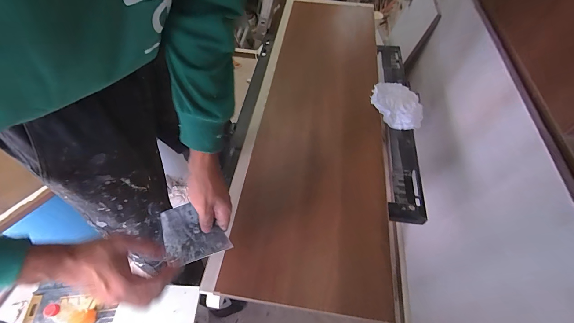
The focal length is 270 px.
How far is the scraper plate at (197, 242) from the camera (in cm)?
45.7
